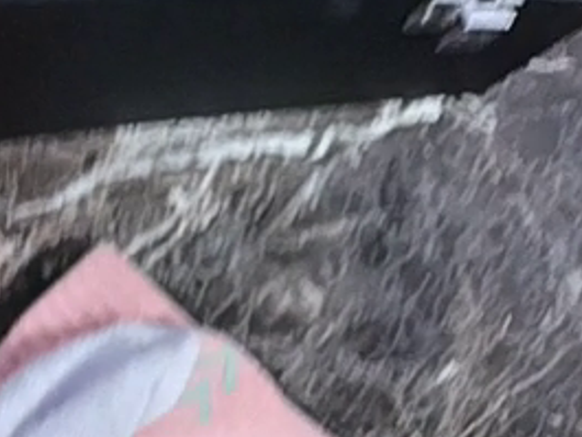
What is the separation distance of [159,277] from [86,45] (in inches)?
2.83

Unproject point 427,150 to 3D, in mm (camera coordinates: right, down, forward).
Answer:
(46, -23, 250)

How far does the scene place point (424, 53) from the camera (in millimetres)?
208

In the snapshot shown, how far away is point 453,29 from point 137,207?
0.311 ft

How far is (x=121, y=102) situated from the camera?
18.3 centimetres

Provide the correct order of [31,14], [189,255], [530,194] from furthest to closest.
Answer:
1. [530,194]
2. [189,255]
3. [31,14]

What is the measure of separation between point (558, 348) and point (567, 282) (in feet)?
0.08

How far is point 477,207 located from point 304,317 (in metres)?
0.08

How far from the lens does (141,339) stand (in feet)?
0.56

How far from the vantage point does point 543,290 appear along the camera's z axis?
0.26m

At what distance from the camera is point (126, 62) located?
162 millimetres

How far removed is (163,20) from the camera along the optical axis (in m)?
0.15

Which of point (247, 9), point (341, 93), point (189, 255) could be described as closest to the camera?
point (247, 9)

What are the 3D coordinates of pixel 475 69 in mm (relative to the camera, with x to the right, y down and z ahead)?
(59, -48, 235)

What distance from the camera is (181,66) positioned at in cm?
17.1

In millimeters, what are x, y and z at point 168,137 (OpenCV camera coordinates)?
(-35, -23, 210)

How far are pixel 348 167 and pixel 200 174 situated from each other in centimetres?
4.9

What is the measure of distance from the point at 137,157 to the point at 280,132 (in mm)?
46

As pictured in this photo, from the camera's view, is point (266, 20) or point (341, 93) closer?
point (266, 20)

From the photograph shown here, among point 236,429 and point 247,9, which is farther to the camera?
point 236,429

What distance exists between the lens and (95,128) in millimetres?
198

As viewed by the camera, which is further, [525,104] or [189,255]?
[525,104]

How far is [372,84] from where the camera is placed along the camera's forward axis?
22.4 centimetres
